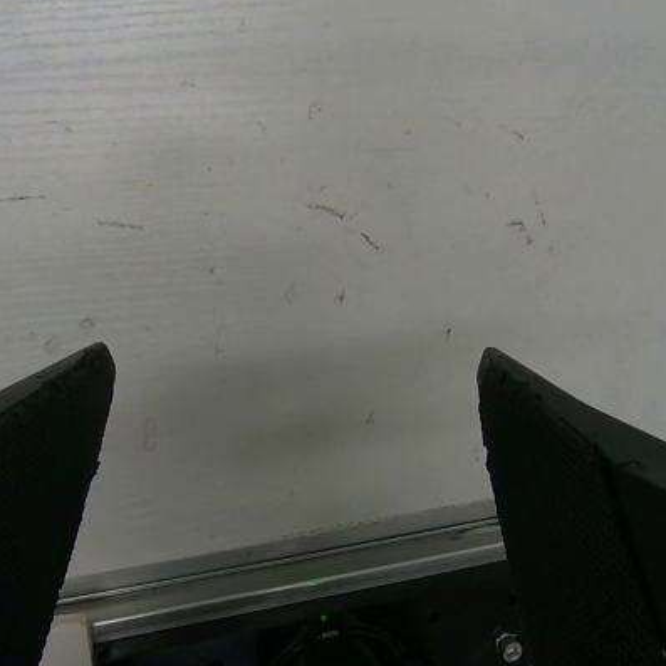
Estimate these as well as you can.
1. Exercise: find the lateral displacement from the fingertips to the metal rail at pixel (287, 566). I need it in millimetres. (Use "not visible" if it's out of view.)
9mm to the left, approximately.
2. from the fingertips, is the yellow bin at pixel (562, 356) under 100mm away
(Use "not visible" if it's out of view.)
not visible
